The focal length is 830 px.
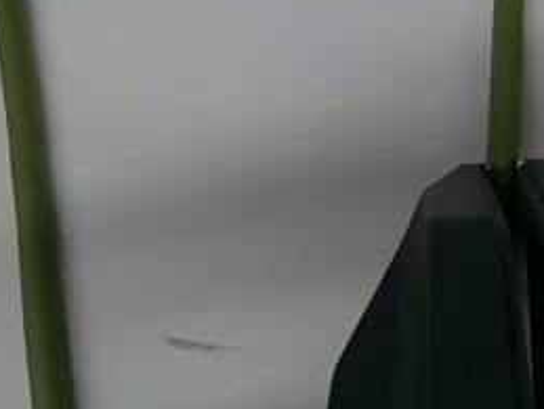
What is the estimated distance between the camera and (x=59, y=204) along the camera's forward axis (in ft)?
0.369

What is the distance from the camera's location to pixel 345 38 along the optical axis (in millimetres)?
106

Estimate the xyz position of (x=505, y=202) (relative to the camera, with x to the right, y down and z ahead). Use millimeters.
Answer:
(28, 0, 97)

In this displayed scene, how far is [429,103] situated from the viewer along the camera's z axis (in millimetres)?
102

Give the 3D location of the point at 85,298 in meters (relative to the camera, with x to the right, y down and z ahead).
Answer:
(-0.022, 0.011, 0.110)

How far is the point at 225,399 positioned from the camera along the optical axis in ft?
0.342

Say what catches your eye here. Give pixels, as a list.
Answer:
- hanger [498,30]

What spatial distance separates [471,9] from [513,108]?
0.014 m

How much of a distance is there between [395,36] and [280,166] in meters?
0.022

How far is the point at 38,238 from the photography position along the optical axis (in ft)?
0.361

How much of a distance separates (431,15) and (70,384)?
0.208 feet

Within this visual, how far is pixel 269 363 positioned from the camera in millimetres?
104

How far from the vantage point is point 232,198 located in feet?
0.353

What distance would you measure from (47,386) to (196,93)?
4.0 centimetres

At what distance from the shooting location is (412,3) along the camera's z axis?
104mm
